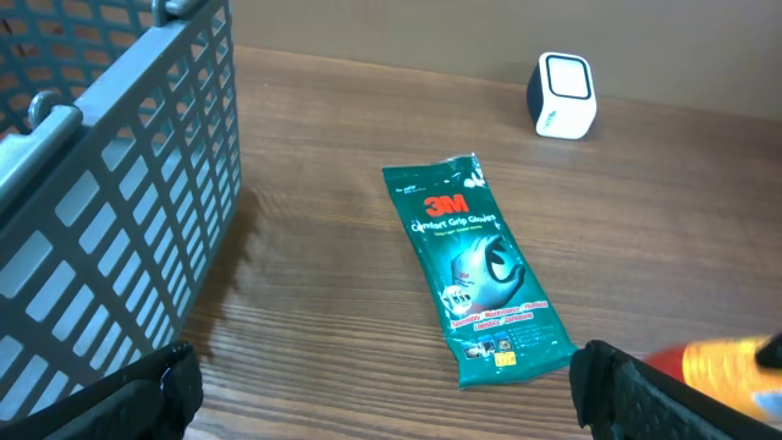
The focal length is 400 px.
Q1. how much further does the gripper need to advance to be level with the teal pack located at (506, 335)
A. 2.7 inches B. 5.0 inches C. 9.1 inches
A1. C

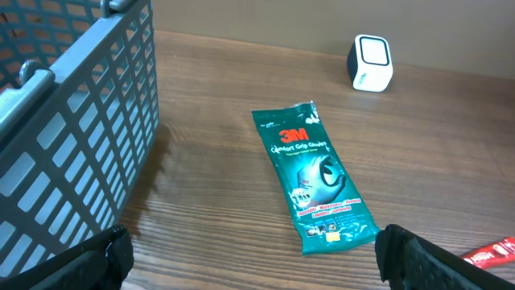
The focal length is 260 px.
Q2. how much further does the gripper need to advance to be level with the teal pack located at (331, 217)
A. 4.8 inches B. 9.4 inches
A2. B

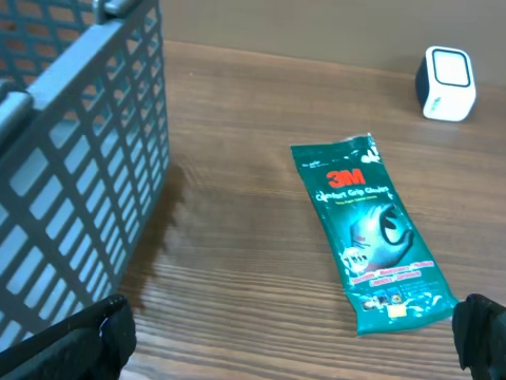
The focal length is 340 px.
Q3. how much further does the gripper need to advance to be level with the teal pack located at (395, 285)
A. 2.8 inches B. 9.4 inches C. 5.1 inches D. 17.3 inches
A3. B

